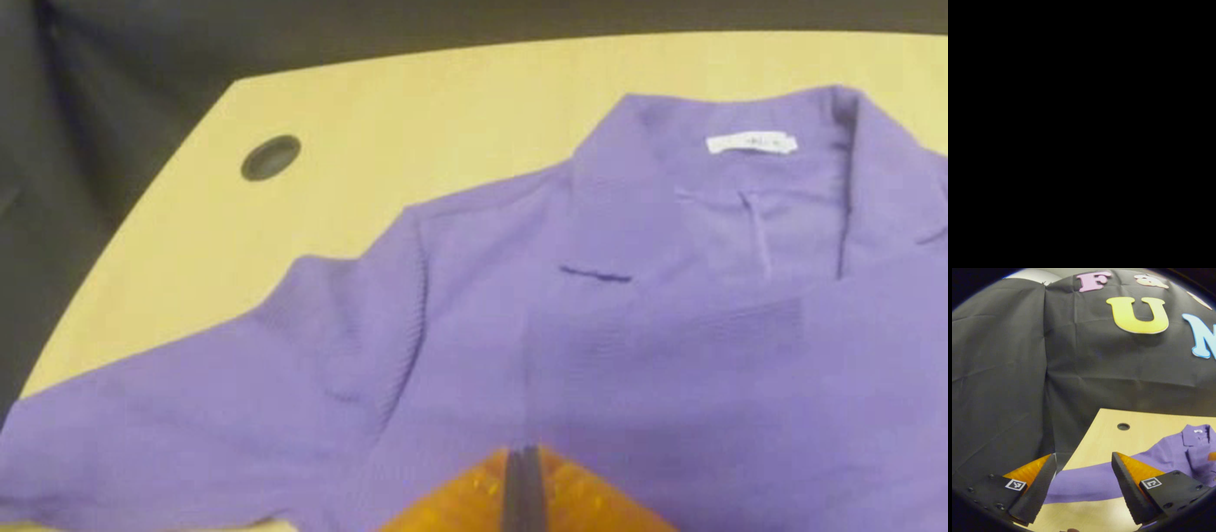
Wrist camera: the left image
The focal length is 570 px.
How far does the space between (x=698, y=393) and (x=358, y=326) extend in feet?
0.288

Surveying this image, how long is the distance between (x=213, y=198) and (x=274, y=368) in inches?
4.45

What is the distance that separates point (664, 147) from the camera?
0.525 feet

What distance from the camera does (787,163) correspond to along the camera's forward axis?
5.71 inches

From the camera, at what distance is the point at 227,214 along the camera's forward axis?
0.684 feet

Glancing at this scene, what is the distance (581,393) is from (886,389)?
70 mm

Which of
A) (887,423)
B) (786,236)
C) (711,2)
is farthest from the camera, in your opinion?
(711,2)

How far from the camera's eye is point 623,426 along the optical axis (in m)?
0.114

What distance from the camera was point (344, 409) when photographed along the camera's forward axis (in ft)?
0.441

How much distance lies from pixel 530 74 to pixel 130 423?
0.694 feet

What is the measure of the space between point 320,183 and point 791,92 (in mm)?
176

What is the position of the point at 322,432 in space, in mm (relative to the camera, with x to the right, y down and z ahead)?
(-39, 48, 132)

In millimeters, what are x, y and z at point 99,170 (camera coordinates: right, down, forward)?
(-311, -77, 377)

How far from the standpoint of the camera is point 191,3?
0.255 metres

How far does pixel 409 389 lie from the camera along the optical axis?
0.134m

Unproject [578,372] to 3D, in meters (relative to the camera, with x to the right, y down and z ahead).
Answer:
(0.024, 0.028, 0.124)

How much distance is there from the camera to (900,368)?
9.6 centimetres

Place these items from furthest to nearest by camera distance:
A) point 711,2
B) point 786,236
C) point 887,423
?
point 711,2 > point 786,236 > point 887,423

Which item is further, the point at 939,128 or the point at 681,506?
the point at 939,128

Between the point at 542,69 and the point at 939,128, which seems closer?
the point at 939,128

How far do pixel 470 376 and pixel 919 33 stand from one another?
252 mm

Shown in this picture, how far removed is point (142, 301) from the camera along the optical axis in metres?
0.188

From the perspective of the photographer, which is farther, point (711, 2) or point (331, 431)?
point (711, 2)
